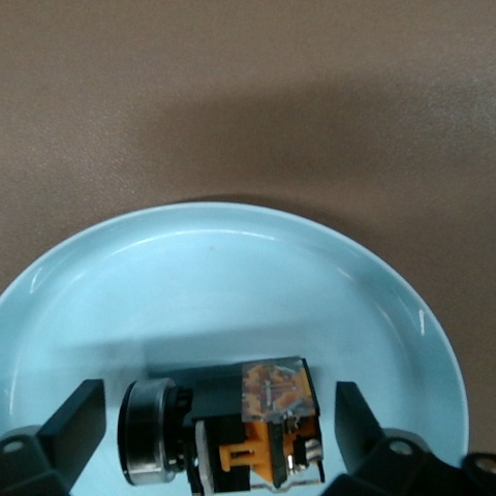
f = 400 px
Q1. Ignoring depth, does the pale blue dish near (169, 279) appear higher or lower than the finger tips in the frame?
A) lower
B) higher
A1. B

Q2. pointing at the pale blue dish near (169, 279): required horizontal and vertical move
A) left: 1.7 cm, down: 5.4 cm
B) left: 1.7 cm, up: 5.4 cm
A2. B

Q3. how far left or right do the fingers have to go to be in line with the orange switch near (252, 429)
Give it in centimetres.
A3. right: 1.3 cm

